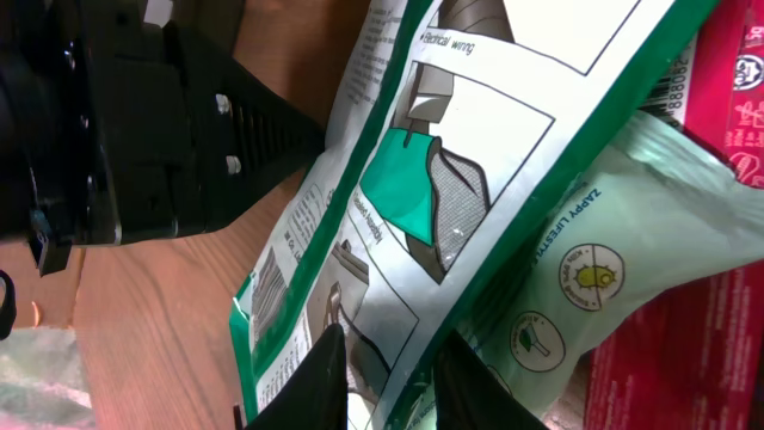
fingers-to-teal packet near (657, 226) vertical offset, gripper frame (meters): 0.04 up
sideways alignment to the barcode near (269, 292) (meters): 0.05 left
the teal packet near (657, 226) lateral displacement relative to the gripper (meters): 0.05 right
the barcode near (269, 292) depth (meters): 0.18
